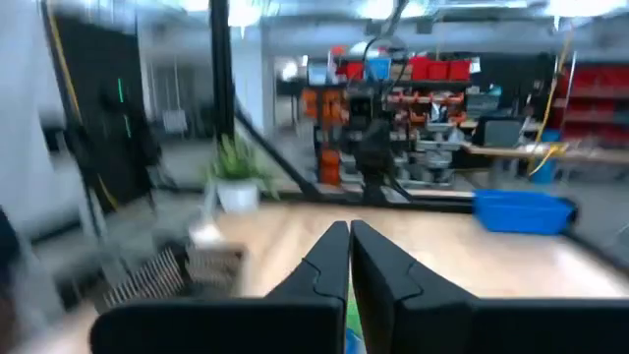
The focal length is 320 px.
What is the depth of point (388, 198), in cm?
74.9
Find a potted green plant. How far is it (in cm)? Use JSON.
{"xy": [237, 173], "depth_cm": 68.4}
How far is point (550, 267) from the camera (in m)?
0.465
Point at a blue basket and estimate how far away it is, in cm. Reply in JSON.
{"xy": [512, 211], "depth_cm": 61.2}
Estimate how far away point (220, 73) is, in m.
0.717
